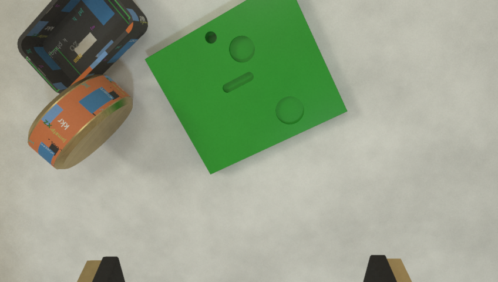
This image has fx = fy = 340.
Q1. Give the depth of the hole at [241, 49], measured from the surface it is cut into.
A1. 0.5cm.

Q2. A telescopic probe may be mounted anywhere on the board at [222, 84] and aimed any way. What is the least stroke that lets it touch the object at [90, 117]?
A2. 2.6cm.

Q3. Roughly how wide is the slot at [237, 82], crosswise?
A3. 0.8cm.

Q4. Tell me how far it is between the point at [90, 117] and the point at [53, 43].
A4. 11.4cm.

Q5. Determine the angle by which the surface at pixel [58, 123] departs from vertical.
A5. 74°.

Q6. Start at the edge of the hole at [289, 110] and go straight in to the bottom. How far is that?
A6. 0.3cm.

